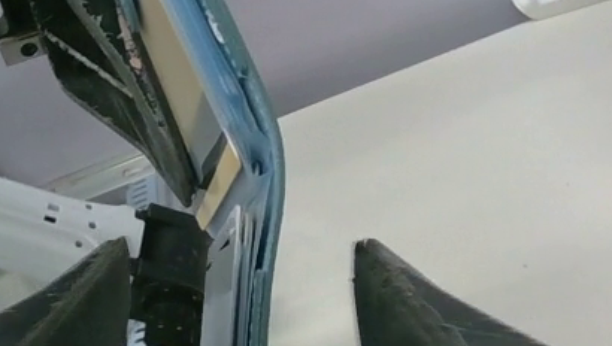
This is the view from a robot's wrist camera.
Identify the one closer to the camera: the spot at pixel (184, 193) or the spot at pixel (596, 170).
The spot at pixel (184, 193)
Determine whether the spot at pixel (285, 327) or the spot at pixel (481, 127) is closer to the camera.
The spot at pixel (285, 327)
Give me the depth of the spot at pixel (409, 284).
4.5 in
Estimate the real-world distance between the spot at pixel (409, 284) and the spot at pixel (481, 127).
22.1 in
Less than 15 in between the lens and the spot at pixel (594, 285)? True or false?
False
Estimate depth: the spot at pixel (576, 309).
19.6 in
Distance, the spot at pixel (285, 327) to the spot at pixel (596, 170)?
11.8 in
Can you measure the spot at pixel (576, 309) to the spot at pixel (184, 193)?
15.6 in
